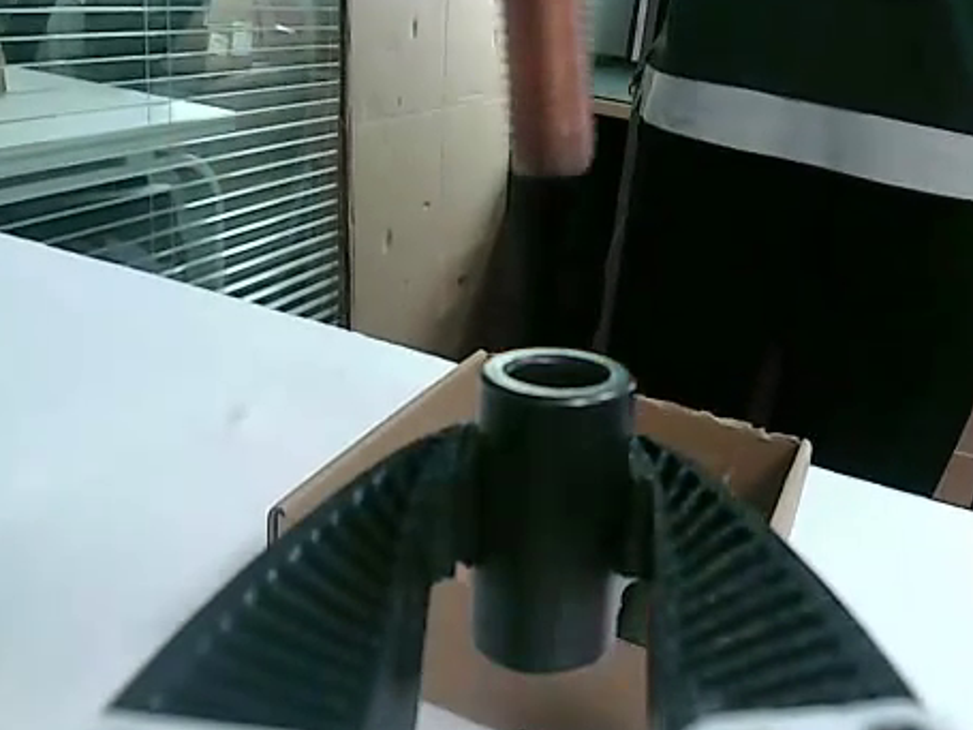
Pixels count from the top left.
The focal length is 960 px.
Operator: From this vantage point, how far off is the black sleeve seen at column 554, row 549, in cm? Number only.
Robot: 12.9
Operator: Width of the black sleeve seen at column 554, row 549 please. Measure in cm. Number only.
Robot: 2.0
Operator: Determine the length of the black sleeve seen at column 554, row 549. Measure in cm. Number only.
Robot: 4.5
